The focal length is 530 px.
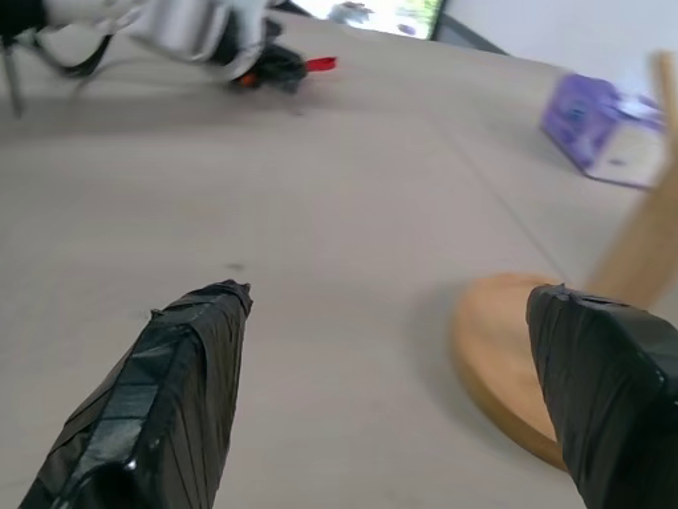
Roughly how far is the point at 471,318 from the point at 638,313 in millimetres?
192

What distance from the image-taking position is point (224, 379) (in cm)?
8.3

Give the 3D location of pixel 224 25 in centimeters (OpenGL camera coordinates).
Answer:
(-8.4, 16.8, -38.0)

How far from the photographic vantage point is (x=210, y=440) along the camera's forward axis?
0.075 metres

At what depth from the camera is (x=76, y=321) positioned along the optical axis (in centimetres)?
22.3

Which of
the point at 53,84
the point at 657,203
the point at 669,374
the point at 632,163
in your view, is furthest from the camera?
the point at 632,163

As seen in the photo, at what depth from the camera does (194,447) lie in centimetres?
6.8

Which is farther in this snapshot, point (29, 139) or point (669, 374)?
point (29, 139)

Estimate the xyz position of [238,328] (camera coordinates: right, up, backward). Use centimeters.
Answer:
(-1.8, -1.3, -9.4)

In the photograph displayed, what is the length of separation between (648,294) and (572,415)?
6.89 inches

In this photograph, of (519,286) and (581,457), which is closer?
(581,457)

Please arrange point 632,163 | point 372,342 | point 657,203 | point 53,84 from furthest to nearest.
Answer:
point 632,163 → point 53,84 → point 372,342 → point 657,203

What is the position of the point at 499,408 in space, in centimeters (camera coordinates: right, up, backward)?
(6.9, -6.7, -22.6)

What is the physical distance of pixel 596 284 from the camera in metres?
0.234

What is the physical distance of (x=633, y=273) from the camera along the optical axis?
22.2 cm

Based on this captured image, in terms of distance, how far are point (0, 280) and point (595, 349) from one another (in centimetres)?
24.6

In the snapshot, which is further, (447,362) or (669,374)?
(447,362)

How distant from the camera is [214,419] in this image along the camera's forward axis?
0.077m

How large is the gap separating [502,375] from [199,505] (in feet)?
0.634

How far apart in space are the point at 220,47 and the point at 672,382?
1.278 feet

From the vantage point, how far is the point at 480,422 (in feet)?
0.755

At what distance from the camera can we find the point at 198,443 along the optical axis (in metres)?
0.069

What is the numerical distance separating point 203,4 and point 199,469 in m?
0.359
